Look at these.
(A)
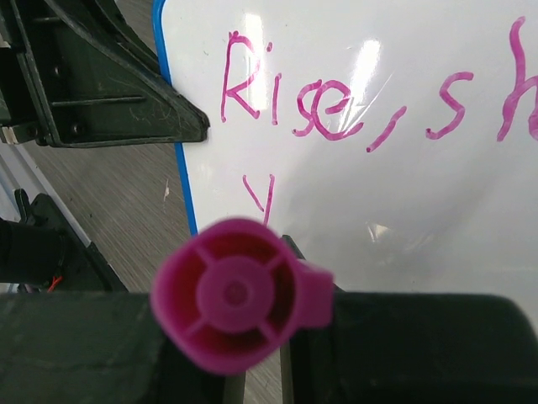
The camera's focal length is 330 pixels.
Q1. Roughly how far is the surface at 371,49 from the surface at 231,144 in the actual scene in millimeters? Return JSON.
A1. {"value_mm": 79}

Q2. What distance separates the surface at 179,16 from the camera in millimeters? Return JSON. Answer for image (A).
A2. {"value_mm": 157}

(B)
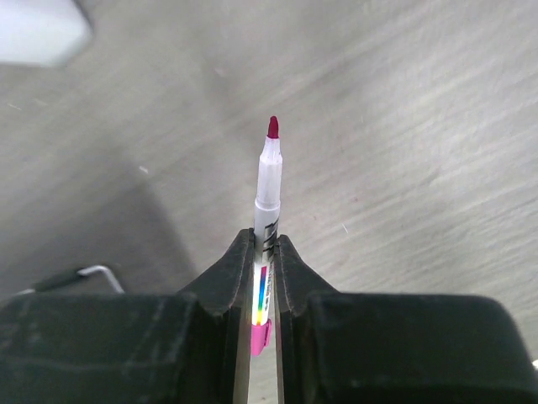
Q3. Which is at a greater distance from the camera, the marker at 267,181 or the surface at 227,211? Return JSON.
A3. {"value": "surface at 227,211"}

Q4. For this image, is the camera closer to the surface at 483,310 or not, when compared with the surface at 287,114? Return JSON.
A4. {"value": true}

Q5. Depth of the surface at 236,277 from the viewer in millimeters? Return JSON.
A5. {"value_mm": 93}

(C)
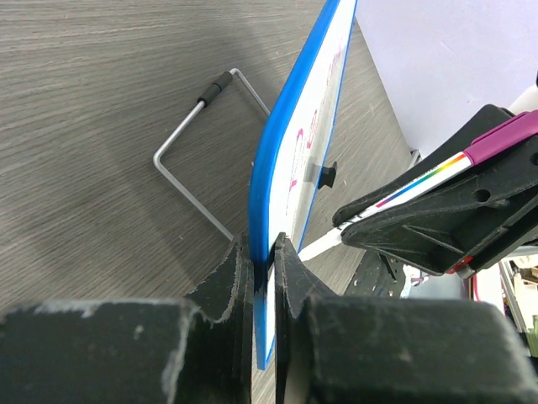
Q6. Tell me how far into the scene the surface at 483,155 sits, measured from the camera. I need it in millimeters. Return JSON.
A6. {"value_mm": 189}

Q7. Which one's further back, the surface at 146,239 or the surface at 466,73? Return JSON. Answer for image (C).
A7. {"value": "surface at 466,73"}

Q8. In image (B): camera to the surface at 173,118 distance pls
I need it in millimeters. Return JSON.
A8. {"value_mm": 240}

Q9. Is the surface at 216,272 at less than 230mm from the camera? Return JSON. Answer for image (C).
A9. {"value": true}

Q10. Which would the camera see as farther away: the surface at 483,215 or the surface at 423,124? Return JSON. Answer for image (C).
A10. {"value": "surface at 423,124"}

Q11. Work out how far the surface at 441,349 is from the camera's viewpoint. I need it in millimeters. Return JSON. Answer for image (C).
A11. {"value_mm": 31}

